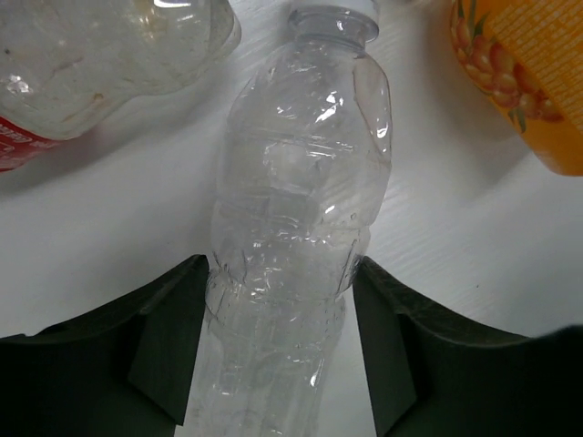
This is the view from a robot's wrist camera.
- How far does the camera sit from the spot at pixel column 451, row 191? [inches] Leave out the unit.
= 7.5
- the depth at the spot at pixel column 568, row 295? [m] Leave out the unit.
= 0.234
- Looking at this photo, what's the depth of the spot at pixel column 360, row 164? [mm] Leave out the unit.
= 134
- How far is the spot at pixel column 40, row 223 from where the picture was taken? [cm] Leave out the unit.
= 15.2
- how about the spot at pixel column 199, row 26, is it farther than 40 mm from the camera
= yes
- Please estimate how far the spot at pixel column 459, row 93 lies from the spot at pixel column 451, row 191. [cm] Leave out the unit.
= 5.0
